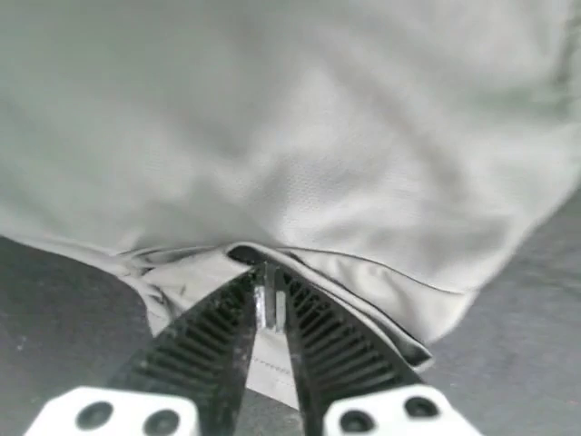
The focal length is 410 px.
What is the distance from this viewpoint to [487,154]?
0.151m

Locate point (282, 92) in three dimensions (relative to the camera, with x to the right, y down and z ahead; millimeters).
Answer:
(-1, -43, 149)

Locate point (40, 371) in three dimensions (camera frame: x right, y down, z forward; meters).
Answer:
(-0.138, 0.089, 0.233)

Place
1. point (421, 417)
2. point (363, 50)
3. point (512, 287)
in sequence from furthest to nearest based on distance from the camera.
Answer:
point (512, 287) > point (363, 50) > point (421, 417)

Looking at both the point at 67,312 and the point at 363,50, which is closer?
the point at 363,50

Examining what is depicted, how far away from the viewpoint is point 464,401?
0.217 metres

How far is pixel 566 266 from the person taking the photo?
0.571 feet

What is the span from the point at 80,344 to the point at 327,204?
0.516 ft

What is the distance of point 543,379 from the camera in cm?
20.5

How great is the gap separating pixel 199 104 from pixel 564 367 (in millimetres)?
209

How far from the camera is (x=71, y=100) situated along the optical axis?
0.514 feet

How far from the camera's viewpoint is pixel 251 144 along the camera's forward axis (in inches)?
6.16

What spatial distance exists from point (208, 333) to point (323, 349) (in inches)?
1.09

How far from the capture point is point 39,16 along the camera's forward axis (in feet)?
0.476

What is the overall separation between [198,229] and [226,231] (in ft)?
0.039

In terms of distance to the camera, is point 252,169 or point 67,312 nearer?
point 252,169

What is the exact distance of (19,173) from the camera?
16.6 centimetres

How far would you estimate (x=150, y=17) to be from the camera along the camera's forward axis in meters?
0.143

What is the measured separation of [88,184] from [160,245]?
3.7 cm

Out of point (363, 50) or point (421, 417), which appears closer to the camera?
point (421, 417)

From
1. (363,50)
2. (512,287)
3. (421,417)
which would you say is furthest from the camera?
(512,287)

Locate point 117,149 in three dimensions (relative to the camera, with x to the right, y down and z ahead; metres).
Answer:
(-0.066, -0.025, 0.163)

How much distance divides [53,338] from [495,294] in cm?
22.2
